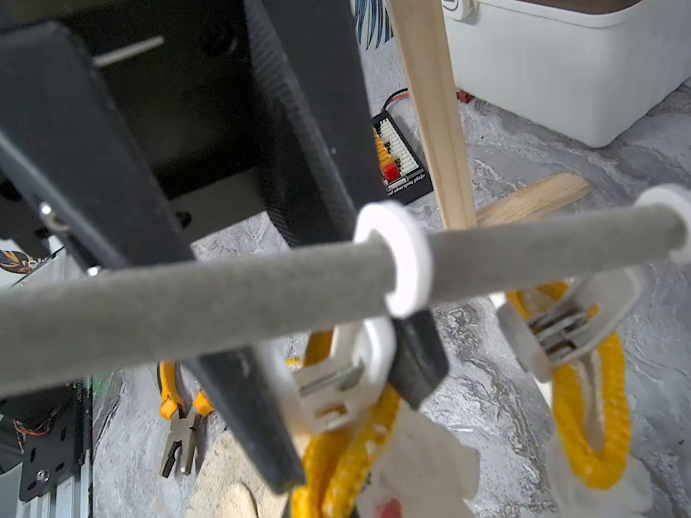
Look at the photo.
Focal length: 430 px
distance camera the surface at [18, 151]
A. 4.6 cm
B. 9.7 cm
C. 6.7 cm
D. 14.0 cm
Answer: C
How much distance separates the camera from the surface at [114, 194]?
A. 11.7 cm
B. 20.0 cm
C. 6.9 cm
Answer: C
Estimate depth: the surface at [298, 453].
A. 7.6 cm
B. 5.0 cm
Answer: A
Please verify whether the lens is less than 61 cm from the surface at [124, 460].
A. No
B. Yes
Answer: B
the depth at the surface at [176, 465]?
A. 69.9 cm
B. 38.9 cm
Answer: B
Is the gap between the camera and the surface at [559, 163] smaller than 30 cm?
A. No
B. Yes
Answer: A
The surface at [176, 465] and the surface at [559, 163]: distance?
A. 45.3 cm
B. 12.4 cm
C. 23.7 cm
Answer: A
